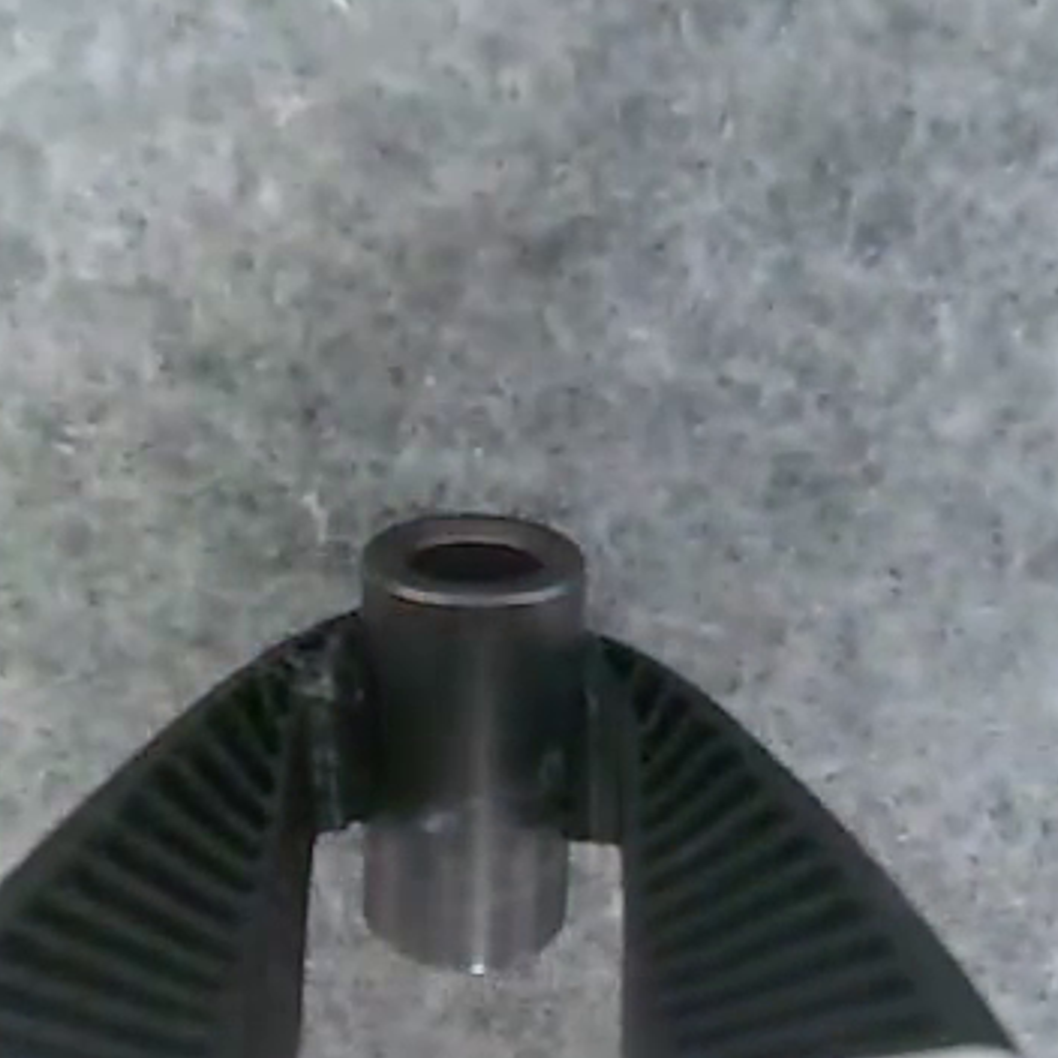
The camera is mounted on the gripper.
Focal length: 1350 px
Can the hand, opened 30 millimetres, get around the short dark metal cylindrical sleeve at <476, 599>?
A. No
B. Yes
B. Yes
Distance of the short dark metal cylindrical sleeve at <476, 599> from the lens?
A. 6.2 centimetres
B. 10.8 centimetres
B. 10.8 centimetres
